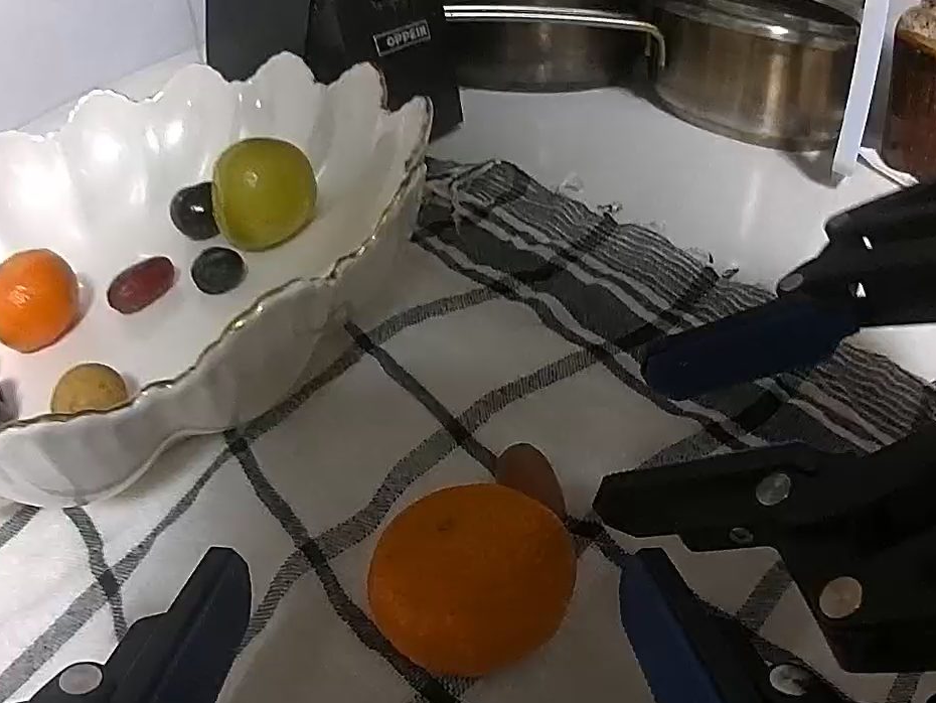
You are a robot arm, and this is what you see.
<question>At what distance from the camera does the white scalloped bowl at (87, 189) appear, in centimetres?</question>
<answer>Looking through the camera, the white scalloped bowl at (87, 189) is about 29.2 cm away.</answer>
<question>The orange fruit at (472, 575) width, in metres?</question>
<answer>The orange fruit at (472, 575) has a width of 0.045 m.</answer>
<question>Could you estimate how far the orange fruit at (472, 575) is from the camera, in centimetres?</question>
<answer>The depth of the orange fruit at (472, 575) is 12.4 cm.</answer>
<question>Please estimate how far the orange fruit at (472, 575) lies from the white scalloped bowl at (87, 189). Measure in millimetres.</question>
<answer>The white scalloped bowl at (87, 189) lies at a distance from the orange fruit at (472, 575) of about 302 mm.</answer>
